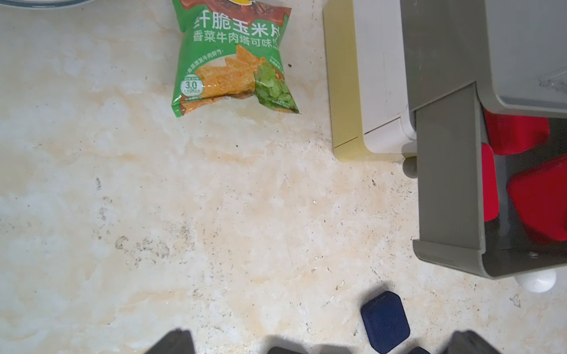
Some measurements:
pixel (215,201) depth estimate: 31.1 cm
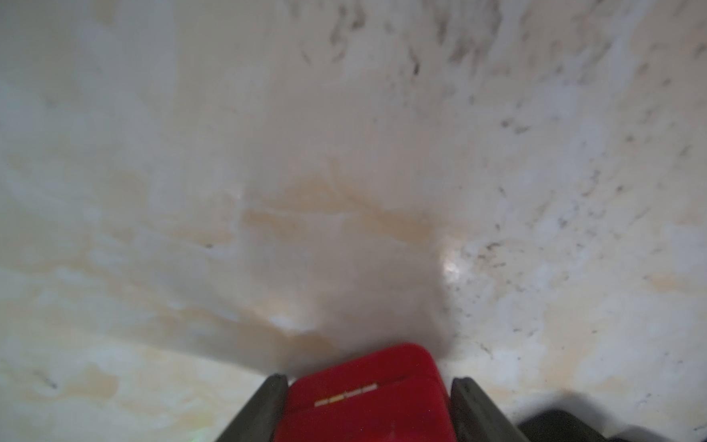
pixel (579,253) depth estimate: 7.7 cm
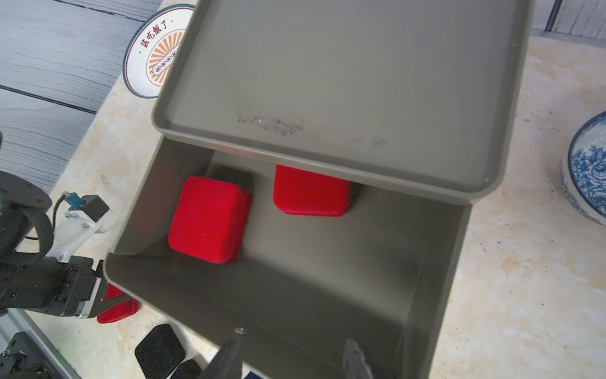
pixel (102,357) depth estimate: 35.7 cm
